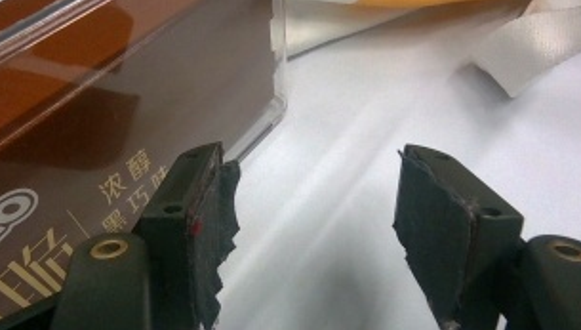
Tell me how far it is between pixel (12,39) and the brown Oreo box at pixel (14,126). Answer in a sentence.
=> The distance is about 2.1 cm.
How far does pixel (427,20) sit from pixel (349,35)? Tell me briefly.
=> 3.9 cm
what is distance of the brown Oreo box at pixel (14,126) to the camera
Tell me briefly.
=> 7.7 cm, roughly.
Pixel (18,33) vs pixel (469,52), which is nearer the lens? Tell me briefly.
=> pixel (18,33)
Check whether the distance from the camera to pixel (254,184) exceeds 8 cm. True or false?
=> true
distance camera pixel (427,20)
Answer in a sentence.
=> I'd estimate 20.1 cm.
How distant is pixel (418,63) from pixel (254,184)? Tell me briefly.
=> 9.3 cm or so.
